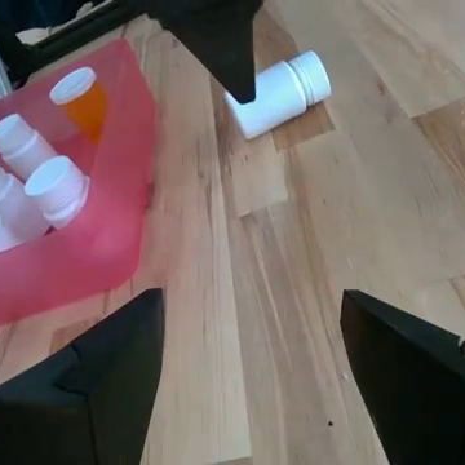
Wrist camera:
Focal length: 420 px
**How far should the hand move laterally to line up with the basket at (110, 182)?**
Left 8.3 centimetres

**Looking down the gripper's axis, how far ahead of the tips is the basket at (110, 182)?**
Approximately 17.4 centimetres

